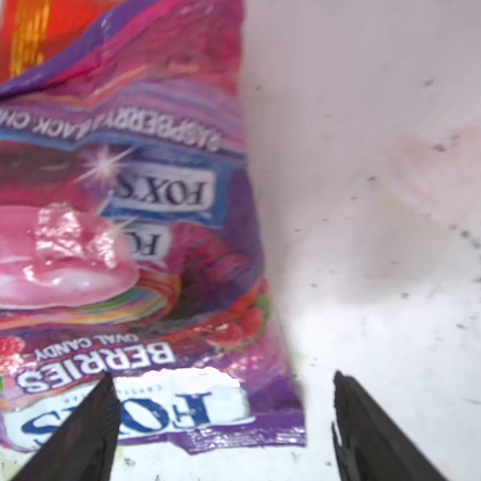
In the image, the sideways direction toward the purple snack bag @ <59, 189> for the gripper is left.
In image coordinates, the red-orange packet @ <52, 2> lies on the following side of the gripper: left.
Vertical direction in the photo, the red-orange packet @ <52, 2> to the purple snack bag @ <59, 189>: down.
